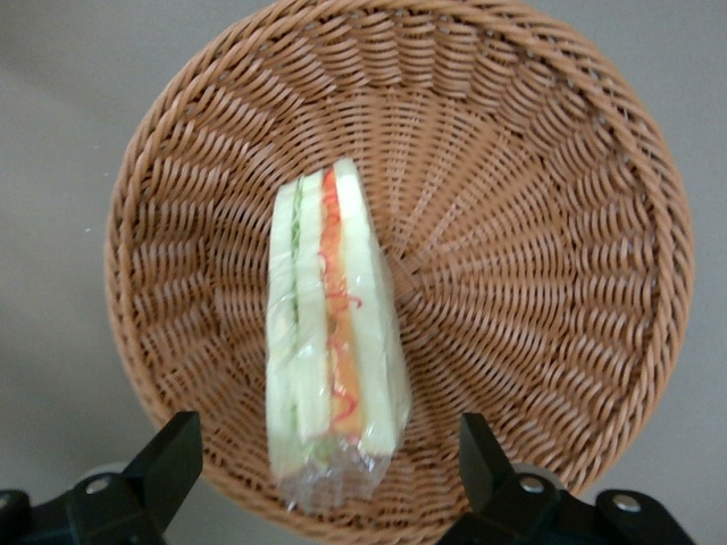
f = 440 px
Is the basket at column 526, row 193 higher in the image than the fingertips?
Yes
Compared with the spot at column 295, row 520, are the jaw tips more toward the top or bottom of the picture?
Top
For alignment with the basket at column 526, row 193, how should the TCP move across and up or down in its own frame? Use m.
Right by 0.100 m, up by 0.085 m
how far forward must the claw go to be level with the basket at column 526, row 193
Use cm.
About 9.3 cm
